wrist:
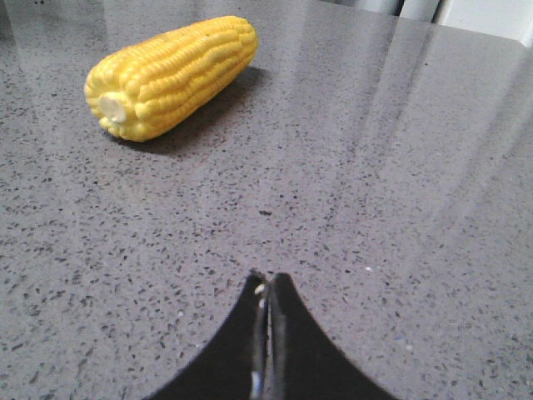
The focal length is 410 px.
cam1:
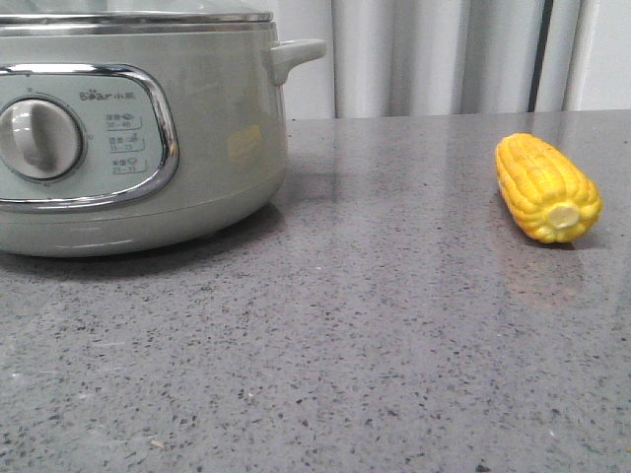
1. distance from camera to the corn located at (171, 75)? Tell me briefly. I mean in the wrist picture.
The camera sees the corn located at (171, 75) at a depth of 0.224 metres.
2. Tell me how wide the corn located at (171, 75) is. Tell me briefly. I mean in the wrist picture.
The real width of the corn located at (171, 75) is roughly 0.047 metres.
